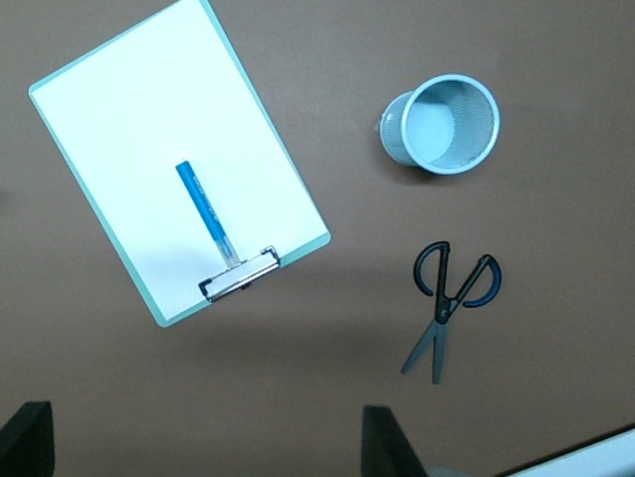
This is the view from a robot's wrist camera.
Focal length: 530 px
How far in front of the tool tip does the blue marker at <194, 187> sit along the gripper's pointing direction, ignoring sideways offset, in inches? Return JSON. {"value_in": 16.6}
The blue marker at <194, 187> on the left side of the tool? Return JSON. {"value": true}
